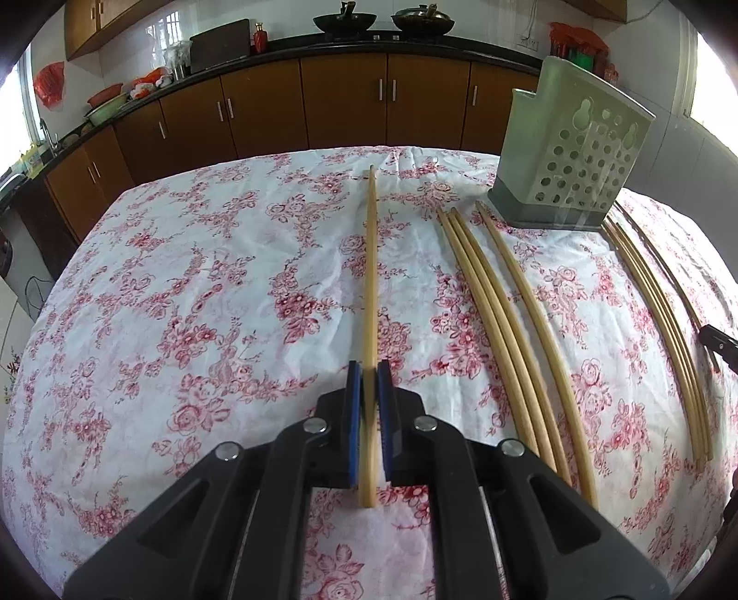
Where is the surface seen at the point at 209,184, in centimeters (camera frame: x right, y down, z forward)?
(-17.5, -12.9, 25.9)

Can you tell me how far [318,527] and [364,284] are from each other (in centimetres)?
12.9

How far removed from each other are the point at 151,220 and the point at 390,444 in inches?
12.05

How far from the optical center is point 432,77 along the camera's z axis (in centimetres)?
95.3

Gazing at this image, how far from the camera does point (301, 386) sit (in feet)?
0.419

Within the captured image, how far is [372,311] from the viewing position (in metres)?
0.150

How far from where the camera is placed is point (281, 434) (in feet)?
0.237

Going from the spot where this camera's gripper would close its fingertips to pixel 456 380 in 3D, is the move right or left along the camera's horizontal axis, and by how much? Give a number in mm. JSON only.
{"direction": "right", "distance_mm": 43}

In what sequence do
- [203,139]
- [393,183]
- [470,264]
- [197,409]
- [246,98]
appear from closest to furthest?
1. [197,409]
2. [470,264]
3. [393,183]
4. [246,98]
5. [203,139]

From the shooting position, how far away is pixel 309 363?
13.5 centimetres

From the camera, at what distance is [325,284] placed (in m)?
0.166

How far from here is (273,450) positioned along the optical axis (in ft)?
0.215

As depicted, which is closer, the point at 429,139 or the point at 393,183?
the point at 393,183

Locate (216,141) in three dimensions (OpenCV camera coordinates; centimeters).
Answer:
(-76.8, -81.0, 112.7)

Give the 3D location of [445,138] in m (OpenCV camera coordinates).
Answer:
(0.388, -0.804, 1.201)

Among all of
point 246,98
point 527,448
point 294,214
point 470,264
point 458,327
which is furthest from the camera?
point 246,98

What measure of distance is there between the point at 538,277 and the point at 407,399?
0.139 meters

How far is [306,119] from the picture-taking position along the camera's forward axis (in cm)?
110.5

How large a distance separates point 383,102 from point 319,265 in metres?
1.254

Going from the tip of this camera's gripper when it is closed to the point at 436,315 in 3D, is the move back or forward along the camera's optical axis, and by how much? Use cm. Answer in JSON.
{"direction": "forward", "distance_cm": 2.2}

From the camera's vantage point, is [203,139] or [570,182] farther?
[203,139]

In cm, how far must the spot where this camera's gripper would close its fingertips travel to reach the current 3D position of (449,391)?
4.0

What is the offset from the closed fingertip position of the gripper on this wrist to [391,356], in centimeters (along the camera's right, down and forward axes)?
(1.2, -0.8, 0.7)

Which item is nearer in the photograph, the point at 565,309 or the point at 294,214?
the point at 565,309

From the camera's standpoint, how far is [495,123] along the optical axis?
1109 mm

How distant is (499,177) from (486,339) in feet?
0.510

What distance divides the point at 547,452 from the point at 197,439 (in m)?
0.166
